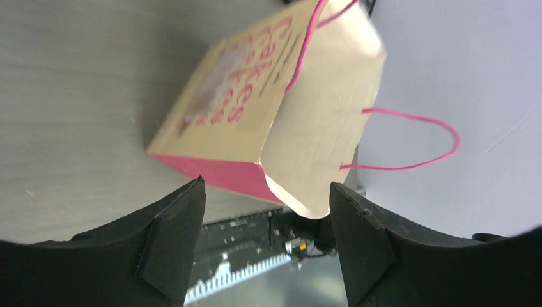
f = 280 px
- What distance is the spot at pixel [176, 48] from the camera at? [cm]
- 43.1 cm.
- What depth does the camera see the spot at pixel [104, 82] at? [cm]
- 36.8 cm.
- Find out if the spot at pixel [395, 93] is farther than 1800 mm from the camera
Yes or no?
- No.
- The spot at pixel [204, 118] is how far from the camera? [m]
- 0.317 m.
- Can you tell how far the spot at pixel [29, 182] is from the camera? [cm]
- 32.2 cm.
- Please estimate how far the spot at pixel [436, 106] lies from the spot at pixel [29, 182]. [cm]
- 81.8 cm.
